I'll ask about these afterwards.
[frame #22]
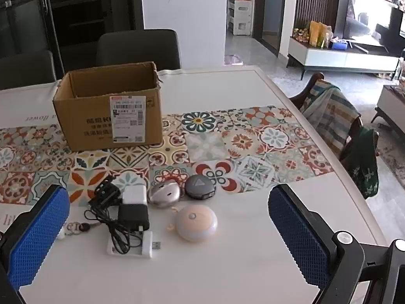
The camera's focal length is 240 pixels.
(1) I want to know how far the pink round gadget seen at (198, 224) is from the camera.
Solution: Around 367 mm.
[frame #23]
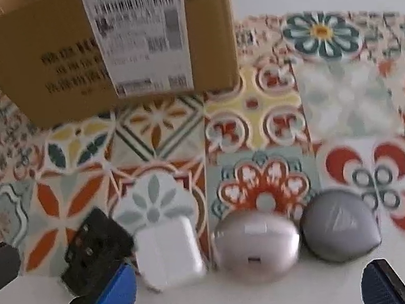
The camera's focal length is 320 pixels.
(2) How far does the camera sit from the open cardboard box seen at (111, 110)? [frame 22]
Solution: Around 507 mm.
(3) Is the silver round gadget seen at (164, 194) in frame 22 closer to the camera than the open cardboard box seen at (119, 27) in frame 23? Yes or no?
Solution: No.
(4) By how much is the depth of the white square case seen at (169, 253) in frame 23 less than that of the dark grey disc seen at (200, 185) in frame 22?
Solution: 231 mm.
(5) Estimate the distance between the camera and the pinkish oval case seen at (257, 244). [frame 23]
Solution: Around 208 mm.
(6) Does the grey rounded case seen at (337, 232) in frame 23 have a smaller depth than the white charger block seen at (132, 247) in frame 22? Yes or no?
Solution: Yes.
